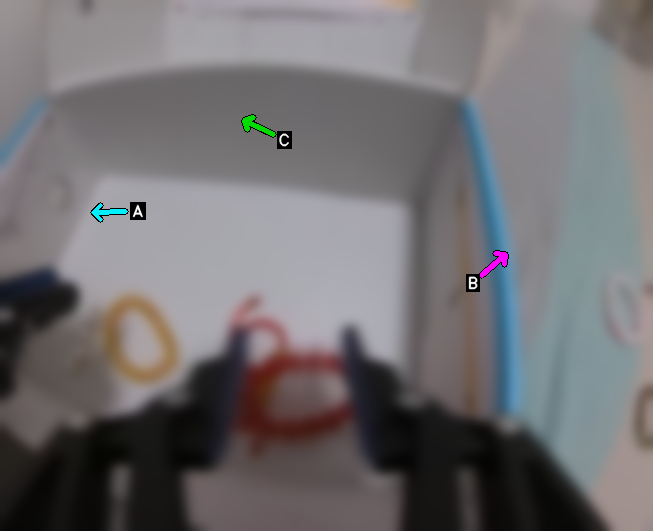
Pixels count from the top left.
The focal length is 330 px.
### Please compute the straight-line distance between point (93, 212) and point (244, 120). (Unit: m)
0.185

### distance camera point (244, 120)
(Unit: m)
0.216

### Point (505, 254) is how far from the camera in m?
0.125

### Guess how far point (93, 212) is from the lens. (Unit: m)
0.263

